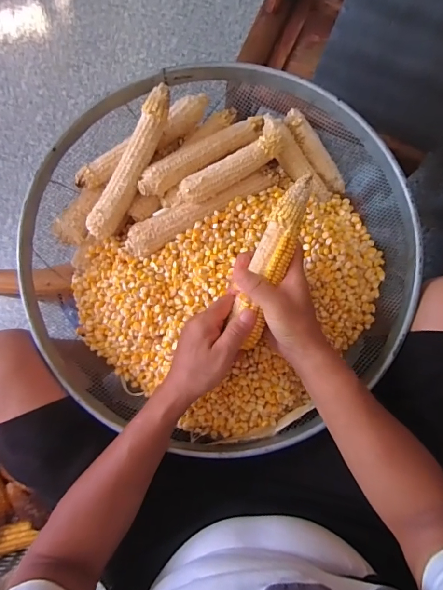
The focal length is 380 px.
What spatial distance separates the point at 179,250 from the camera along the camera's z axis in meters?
0.519

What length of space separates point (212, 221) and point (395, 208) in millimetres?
249

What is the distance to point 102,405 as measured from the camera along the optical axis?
0.489 metres

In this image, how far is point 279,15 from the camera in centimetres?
68.8

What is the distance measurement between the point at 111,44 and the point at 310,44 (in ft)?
2.004

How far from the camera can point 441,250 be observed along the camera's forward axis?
3.043 feet

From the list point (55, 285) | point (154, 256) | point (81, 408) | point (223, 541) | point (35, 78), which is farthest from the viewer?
point (35, 78)

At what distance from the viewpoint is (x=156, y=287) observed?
514 mm

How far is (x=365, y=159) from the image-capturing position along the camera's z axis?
532 millimetres

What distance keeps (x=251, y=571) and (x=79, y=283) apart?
39.3cm

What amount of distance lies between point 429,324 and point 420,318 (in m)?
0.013

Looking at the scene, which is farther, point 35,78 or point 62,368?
point 35,78

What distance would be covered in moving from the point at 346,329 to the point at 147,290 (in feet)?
0.876

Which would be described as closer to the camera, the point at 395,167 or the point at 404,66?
the point at 395,167

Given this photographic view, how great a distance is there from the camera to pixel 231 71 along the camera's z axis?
526mm

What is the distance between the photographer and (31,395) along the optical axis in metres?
0.443

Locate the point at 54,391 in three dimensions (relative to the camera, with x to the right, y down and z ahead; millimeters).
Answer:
(-198, 115, 456)

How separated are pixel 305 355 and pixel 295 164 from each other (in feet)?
0.896

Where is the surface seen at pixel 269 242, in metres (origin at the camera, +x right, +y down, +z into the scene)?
(0.054, -0.059, 0.436)

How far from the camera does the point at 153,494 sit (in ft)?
1.540

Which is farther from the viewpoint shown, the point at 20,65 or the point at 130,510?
the point at 20,65

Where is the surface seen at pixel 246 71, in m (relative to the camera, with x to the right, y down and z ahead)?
(0.034, -0.306, 0.523)

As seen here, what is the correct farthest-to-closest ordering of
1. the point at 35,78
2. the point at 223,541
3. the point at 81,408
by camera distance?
the point at 35,78 > the point at 81,408 > the point at 223,541
